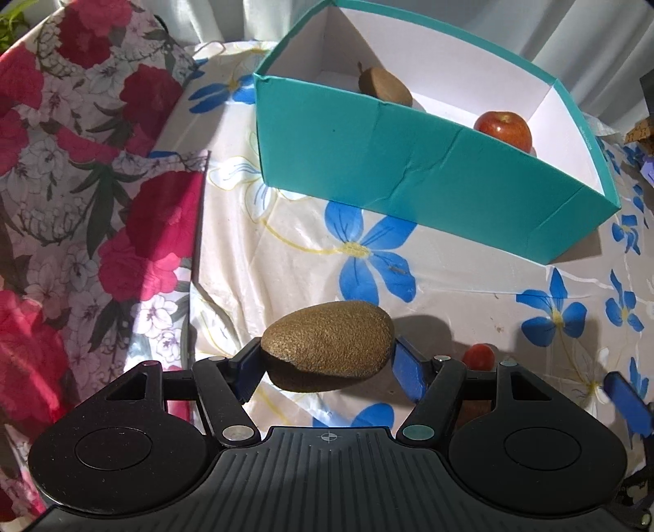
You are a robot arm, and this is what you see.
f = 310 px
**Question:** From this vantage point, how far off is the pink-and-red floral fabric at pixel (93, 184)?
(1) 10.9 cm
(2) 20.9 cm
(3) 40.1 cm
**Answer:** 2

**Question:** Estimate how far from the lens the brown kiwi at pixel (327, 346) is.
(1) 7.9 cm
(2) 12.6 cm
**Answer:** 2

**Question:** Estimate depth: the flowered cloth at pixel (311, 262).
(1) 22.9 cm
(2) 8.0 cm
(3) 4.7 cm
(4) 13.6 cm
**Answer:** 1

**Question:** What's the distance to the teal box at pixel (408, 180) from the camera position?
(1) 43.6 cm
(2) 20.6 cm
(3) 92.2 cm
**Answer:** 2

**Question:** Along the viewing direction, how far away is the red apple at pixel (504, 129)?
(1) 50.4 cm
(2) 99.2 cm
(3) 195.2 cm
(4) 25.6 cm
**Answer:** 4

**Question:** Is the point at (317, 413) out past 39 cm from the camera?
(1) Yes
(2) No
**Answer:** 2

**Question:** Can you tell me which is farther away, the point at (224, 33) or the point at (406, 411)?
(1) the point at (406, 411)
(2) the point at (224, 33)
**Answer:** 2

**Question:** Compute the depth of the point at (458, 368) in camera coordinates.
(1) 9.1 cm
(2) 37.0 cm
(3) 74.7 cm
(4) 18.3 cm
**Answer:** 1

